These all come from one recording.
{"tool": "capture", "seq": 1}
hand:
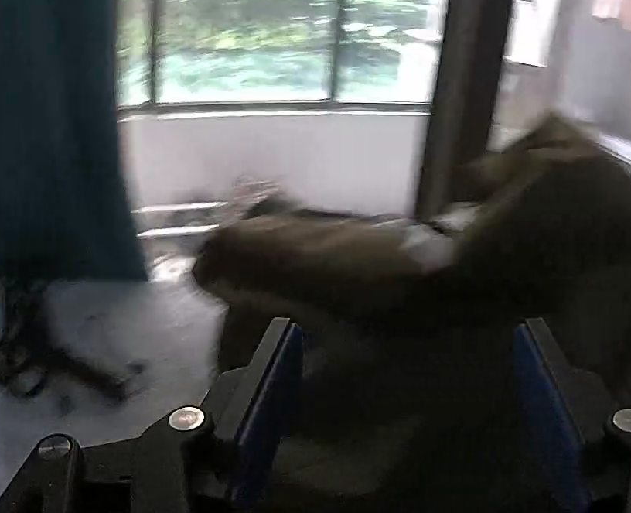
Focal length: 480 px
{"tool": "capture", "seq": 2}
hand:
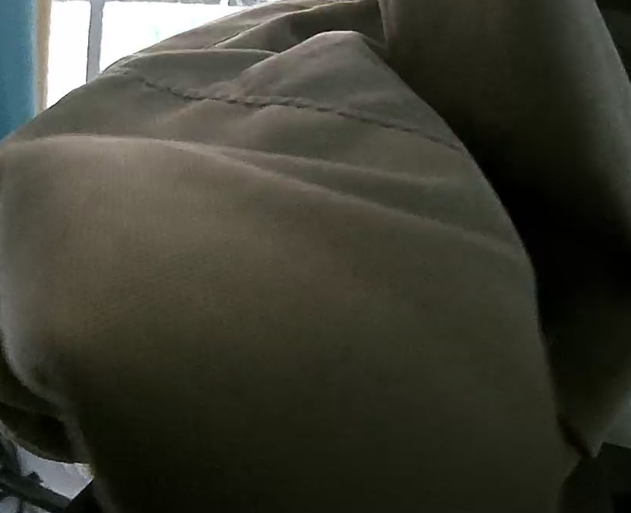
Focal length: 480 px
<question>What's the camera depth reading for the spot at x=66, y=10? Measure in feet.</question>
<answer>4.3</answer>
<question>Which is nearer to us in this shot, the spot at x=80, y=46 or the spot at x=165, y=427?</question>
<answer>spot at x=165, y=427</answer>
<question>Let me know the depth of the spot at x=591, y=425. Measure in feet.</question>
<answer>0.2</answer>
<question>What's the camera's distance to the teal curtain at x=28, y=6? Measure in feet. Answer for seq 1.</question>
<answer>0.8</answer>
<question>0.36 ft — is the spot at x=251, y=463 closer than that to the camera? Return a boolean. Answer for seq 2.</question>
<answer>true</answer>
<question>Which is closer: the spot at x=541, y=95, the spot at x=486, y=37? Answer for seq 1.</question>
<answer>spot at x=486, y=37</answer>
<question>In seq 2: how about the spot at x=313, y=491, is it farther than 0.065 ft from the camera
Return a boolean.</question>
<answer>true</answer>
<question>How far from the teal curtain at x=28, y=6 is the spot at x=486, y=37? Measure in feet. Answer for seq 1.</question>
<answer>1.5</answer>
